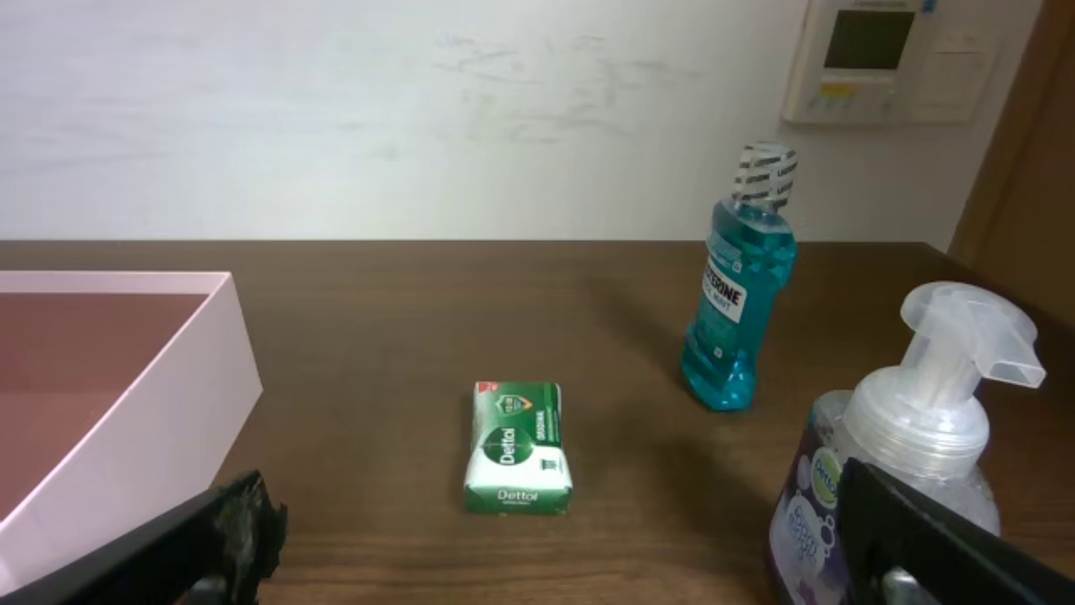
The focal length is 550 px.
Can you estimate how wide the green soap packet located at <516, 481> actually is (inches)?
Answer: 1.9 in.
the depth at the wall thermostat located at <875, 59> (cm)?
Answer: 56.0 cm.
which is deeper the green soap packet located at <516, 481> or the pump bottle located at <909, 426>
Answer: The green soap packet.
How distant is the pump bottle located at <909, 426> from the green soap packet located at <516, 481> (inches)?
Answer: 7.0 in.
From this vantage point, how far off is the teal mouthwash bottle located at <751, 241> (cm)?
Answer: 32.8 cm.
